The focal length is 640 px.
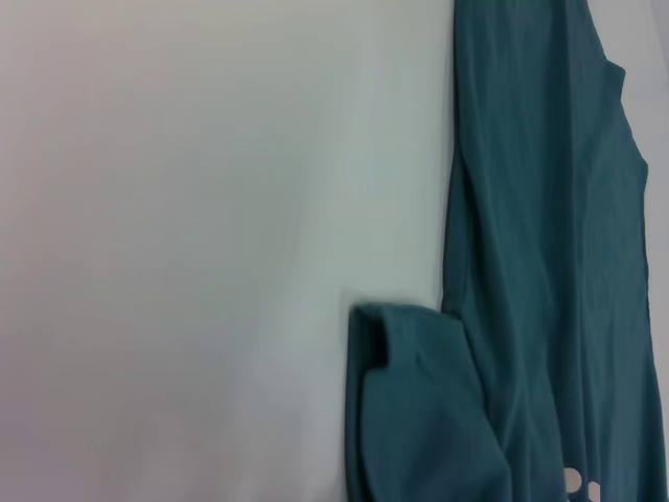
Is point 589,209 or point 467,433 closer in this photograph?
point 467,433

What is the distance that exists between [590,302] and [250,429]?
380mm

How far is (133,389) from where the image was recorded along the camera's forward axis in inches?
5.46

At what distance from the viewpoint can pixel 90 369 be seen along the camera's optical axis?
0.430 ft

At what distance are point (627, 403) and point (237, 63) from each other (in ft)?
1.593

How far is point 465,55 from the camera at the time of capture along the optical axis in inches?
12.57

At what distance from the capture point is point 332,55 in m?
0.223

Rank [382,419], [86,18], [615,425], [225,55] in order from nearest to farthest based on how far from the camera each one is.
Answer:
[86,18], [225,55], [382,419], [615,425]

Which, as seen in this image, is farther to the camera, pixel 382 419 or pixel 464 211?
pixel 464 211

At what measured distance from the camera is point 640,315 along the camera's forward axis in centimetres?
63.9

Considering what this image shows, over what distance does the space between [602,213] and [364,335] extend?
1.316ft

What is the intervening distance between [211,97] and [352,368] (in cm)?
9.6

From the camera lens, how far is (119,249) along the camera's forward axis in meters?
0.140

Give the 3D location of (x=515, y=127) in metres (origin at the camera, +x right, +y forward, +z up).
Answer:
(0.110, 0.373, 0.075)

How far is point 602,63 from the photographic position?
0.621 m

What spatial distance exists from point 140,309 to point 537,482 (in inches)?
9.63

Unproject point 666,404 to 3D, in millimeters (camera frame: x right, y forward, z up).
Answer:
(379, 719, -167)

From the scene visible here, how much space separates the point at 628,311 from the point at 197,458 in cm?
53.9

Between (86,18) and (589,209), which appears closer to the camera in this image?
(86,18)

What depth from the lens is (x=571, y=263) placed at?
15.92 inches

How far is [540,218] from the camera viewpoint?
1.290ft

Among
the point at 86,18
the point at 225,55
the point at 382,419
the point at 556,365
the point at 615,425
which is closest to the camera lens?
the point at 86,18

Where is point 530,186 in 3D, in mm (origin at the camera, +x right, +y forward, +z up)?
(122, 384, 41)
